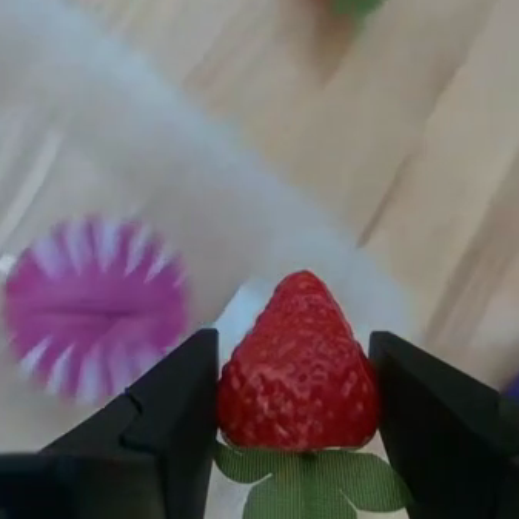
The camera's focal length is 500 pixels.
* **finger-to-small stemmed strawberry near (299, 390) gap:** 2.4 centimetres
